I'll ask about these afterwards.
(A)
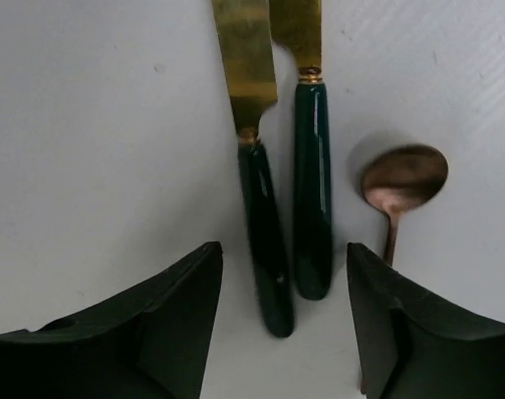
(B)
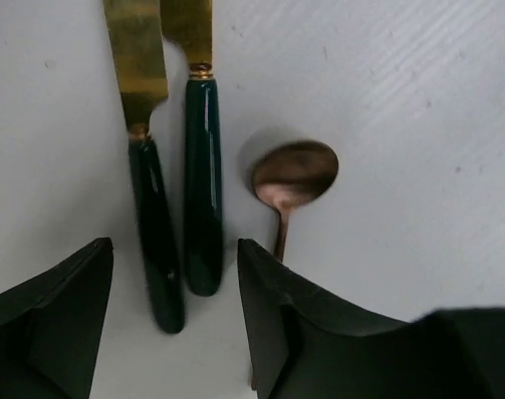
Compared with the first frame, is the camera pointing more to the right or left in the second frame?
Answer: Right
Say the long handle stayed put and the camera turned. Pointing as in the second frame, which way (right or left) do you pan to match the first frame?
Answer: Left
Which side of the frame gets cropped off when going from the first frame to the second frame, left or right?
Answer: Left
